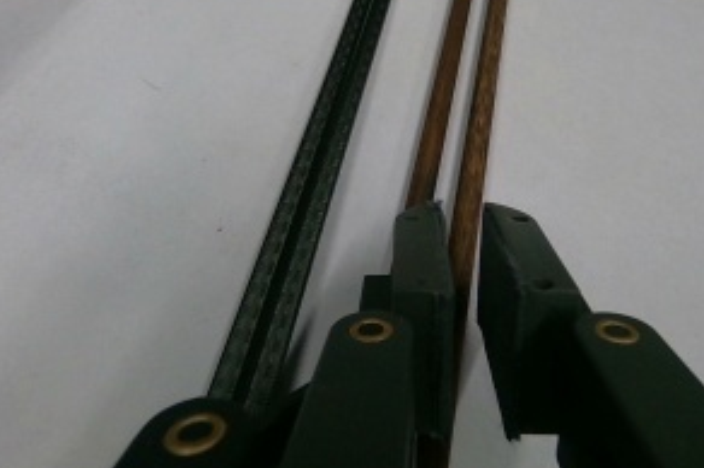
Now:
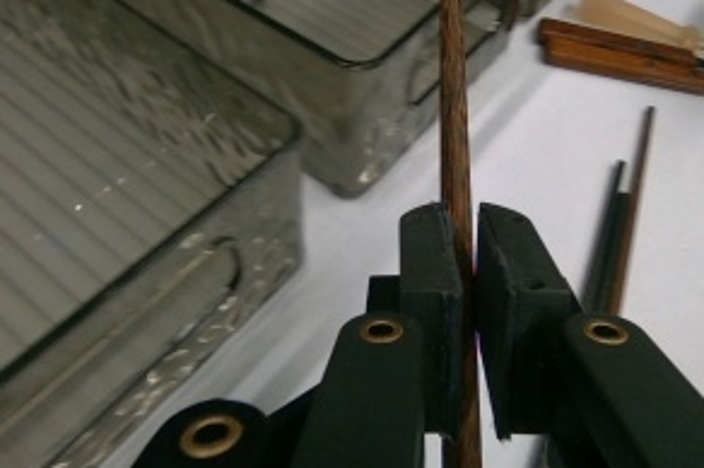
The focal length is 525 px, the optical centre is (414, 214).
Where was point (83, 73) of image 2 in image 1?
out of view
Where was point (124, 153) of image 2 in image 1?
out of view
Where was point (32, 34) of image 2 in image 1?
out of view
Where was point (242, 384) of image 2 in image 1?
out of view
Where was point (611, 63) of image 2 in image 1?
out of view
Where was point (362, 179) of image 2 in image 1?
out of view
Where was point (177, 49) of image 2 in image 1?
out of view
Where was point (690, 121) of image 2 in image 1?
out of view
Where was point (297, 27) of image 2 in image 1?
out of view
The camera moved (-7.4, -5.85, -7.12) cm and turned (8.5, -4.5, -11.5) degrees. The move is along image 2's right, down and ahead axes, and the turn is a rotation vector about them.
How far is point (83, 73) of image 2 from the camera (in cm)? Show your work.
Match in image 1: out of view, so can't triangulate
Estimated depth ~ 24.1 cm
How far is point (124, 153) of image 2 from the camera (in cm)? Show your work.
Match in image 1: out of view, so can't triangulate
Estimated depth ~ 23.0 cm
